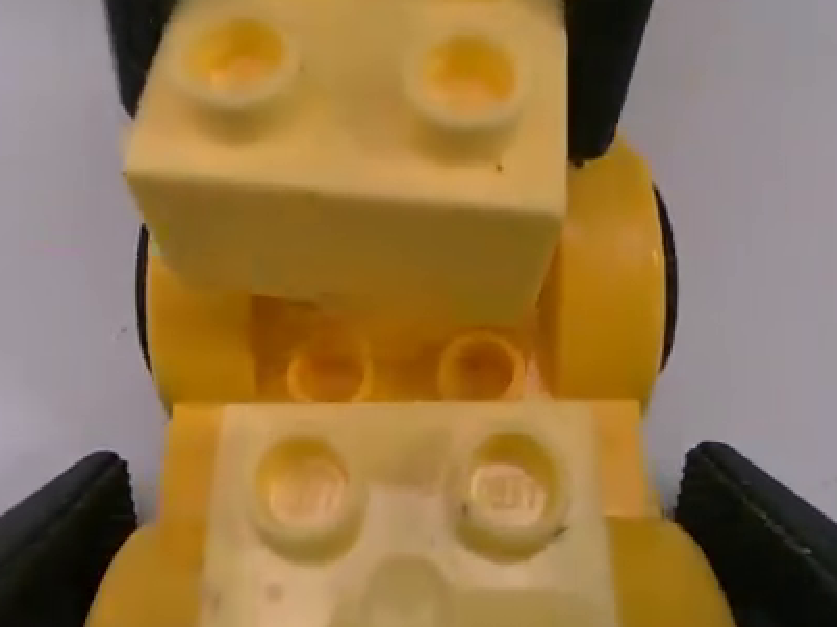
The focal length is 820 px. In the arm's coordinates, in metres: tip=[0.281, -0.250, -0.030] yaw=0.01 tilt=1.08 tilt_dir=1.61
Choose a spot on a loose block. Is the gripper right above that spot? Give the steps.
Loose block: at (352, 146)
Spot straight below the gripper: (407, 492)
Gap right in the image ≈ -0.001 m
Gap up in the image ≈ 0.011 m
Image right, in the arm's axes = (cos(yaw), sin(yaw)) = (cos(0.01), sin(0.01)) = (1.000, 0.010)
Image up, in the arm's axes = (-sin(yaw), cos(yaw)) = (-0.010, 1.000)
Move = gap right · image right + gap up · image up = -0.001 · (1.000, 0.010) + 0.011 · (-0.010, 1.000) = (-0.001, 0.011) m
Target = tip + move = (0.281, -0.250) + (-0.001, 0.011) = (0.280, -0.239) m
Length of the move = √((-0.001)² + 0.011²) = 0.011 m
Lined up (within 0.02 m)? 0.011 < 0.02, so yes
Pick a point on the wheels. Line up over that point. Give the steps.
Wheels: at (617, 282)
Spot straight below the gripper: (407, 492)
Gap right in the image ≈ 0.022 m
Gap up in the image ≈ 0.012 m
Image right, in the arm's axes = (cos(yaw), sin(yaw)) = (cos(0.01), sin(0.01)) = (1.000, 0.010)
Image up, in the arm's axes = (-sin(yaw), cos(yaw)) = (-0.010, 1.000)
Move = gap right · image right + gap up · image up = 0.022 · (1.000, 0.010) + 0.012 · (-0.010, 1.000) = (0.022, 0.012) m
Target = tip + move = (0.281, -0.250) + (0.022, 0.012) = (0.303, -0.238) m
Length of the move = √(0.022² + 0.012²) = 0.025 m
Lined up already (within 0.02 m)? 0.025 ≥ 0.02, so no
